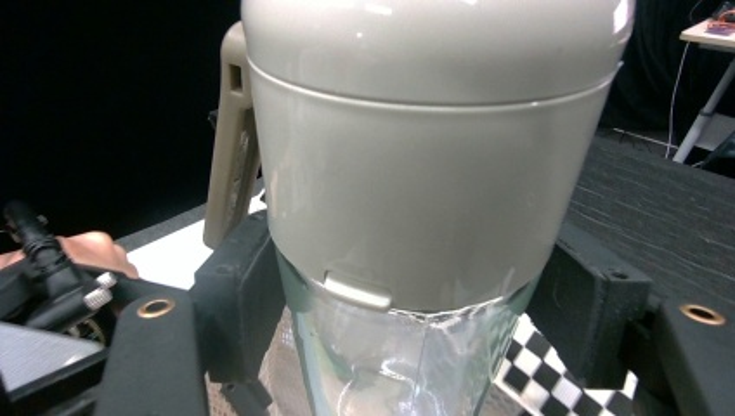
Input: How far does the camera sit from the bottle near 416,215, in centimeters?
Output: ~5.3 centimetres
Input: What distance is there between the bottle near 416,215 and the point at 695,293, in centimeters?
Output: ~19.1 centimetres
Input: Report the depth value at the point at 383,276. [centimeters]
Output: ~6.0 centimetres
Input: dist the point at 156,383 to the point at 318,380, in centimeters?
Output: ~4.1 centimetres
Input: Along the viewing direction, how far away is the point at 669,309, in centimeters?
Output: ~6.5 centimetres
